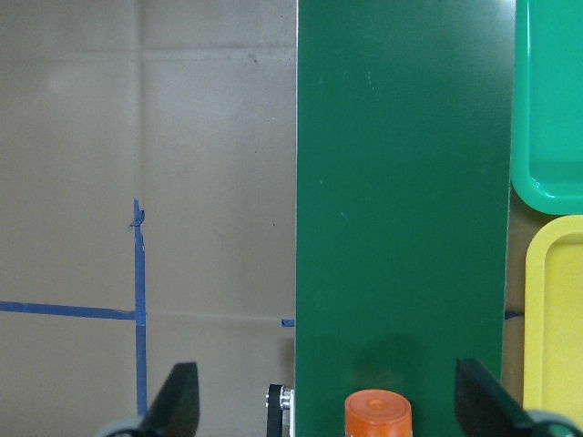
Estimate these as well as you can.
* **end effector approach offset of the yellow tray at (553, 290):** 19.4 cm
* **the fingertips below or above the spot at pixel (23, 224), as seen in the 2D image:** below
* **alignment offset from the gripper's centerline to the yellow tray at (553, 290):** right 20.8 cm; down 2.1 cm
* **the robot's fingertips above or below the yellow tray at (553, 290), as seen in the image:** below
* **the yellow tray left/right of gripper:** right
